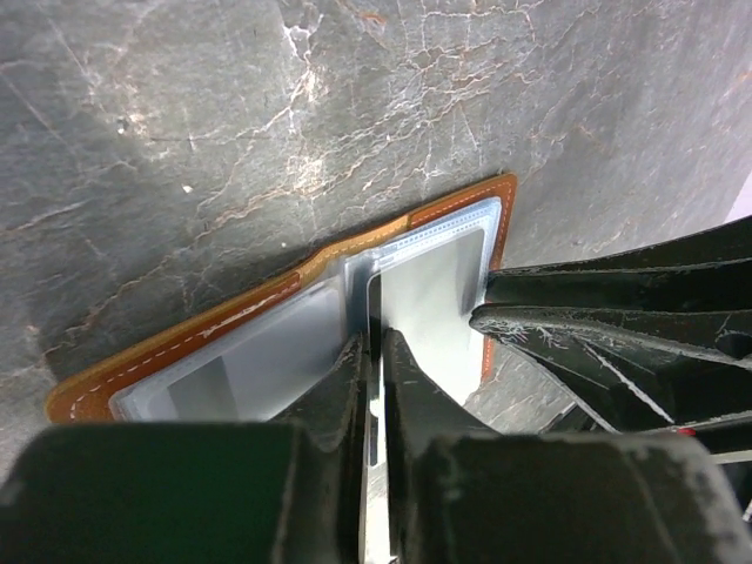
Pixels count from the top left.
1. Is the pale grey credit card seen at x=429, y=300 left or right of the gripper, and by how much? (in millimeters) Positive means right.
+18
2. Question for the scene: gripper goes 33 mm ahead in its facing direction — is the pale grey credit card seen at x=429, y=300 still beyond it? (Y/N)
N
